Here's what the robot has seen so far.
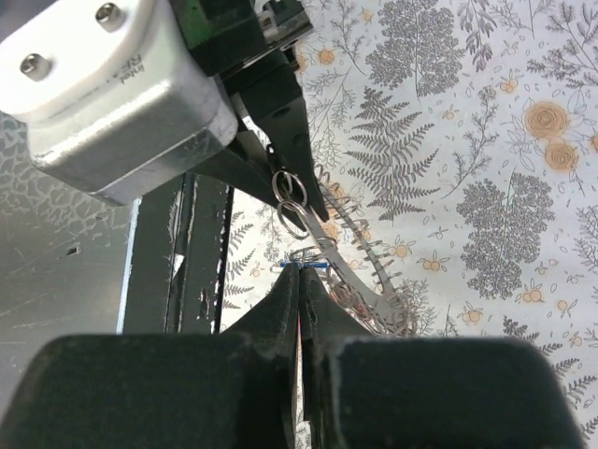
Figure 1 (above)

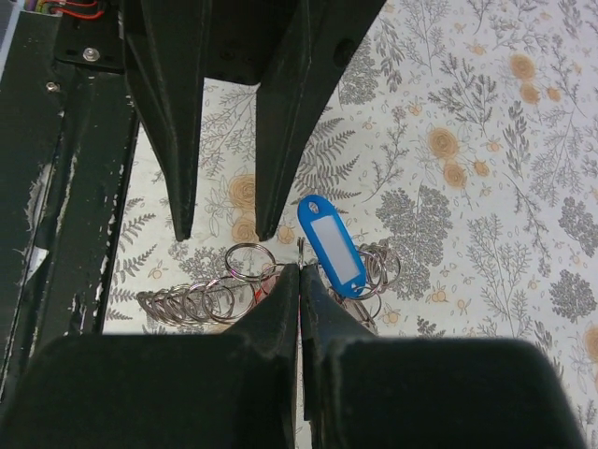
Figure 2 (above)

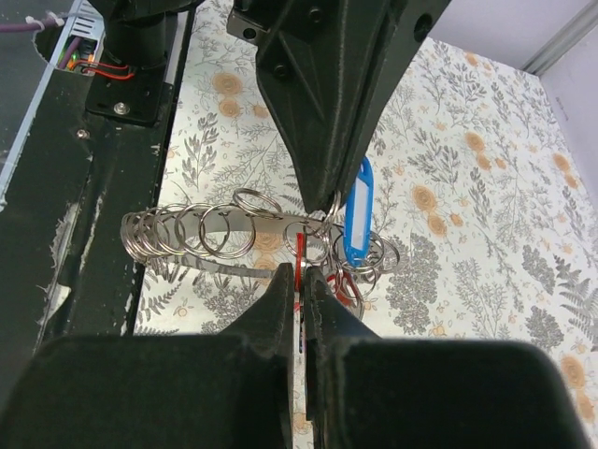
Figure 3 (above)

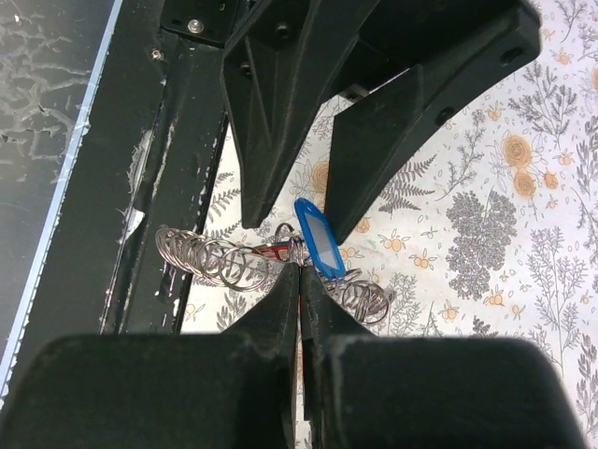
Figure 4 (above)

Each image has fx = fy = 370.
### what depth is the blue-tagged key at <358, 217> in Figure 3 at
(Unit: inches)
~6.1 inches

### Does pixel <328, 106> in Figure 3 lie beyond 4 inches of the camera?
yes

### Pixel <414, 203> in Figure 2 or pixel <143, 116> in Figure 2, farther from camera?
pixel <414, 203> in Figure 2

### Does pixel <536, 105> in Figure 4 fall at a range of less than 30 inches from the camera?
yes

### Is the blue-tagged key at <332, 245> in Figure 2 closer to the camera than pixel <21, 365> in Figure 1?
yes

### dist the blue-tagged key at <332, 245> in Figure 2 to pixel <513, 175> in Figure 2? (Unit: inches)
~15.0 inches

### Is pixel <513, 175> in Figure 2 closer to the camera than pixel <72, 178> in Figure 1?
no

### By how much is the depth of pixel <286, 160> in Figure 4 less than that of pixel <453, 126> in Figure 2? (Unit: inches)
11.8 inches

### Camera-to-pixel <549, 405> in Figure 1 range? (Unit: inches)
~1.2 inches

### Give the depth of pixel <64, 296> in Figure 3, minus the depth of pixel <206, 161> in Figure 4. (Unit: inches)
-2.1 inches

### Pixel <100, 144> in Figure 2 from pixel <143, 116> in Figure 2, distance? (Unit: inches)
~9.3 inches

